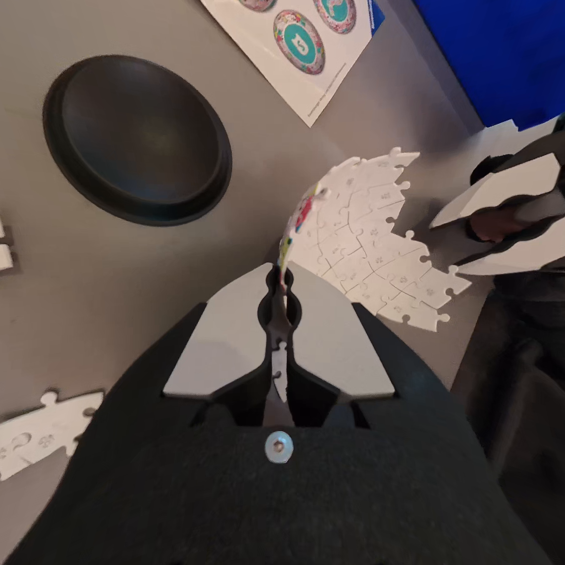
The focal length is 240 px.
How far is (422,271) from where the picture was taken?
177 mm

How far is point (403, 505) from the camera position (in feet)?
0.136

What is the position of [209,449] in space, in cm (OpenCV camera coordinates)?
(-1.5, 3.4, 4.9)

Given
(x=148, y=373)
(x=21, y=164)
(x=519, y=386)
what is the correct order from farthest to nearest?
1. (x=519, y=386)
2. (x=21, y=164)
3. (x=148, y=373)

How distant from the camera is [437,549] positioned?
1.46 inches

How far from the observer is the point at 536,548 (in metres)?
0.040

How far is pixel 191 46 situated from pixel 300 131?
3.28 inches

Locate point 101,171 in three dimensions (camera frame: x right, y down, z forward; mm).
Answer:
(-88, -54, 116)

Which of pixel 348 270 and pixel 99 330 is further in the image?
pixel 348 270

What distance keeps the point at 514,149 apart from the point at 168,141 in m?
0.459

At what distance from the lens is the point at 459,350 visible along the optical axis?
28.0 cm

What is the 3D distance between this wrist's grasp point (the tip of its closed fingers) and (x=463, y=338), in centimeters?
27.1

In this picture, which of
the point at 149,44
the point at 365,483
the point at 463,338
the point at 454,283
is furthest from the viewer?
the point at 463,338

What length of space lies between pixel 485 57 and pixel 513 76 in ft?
0.116

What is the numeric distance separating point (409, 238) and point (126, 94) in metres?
0.193

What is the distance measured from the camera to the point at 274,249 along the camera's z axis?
0.565 feet

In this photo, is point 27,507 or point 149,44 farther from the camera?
point 149,44

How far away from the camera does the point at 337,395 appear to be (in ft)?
0.207

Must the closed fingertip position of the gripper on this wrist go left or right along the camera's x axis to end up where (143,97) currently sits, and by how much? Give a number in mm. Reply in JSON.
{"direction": "left", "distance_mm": 71}

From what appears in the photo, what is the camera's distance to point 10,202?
0.364ft

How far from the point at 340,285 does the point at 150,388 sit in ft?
0.493

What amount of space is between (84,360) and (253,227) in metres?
0.122

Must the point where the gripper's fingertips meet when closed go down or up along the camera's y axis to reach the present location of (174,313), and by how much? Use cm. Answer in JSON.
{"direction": "down", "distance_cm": 2.8}

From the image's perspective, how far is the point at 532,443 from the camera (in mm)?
300

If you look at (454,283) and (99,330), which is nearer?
(99,330)

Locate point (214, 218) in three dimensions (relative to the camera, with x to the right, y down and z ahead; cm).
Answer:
(-4.4, -4.1, 15.3)

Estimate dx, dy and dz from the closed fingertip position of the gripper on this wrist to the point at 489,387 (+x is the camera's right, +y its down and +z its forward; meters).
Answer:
(0.315, 0.168, 0.215)
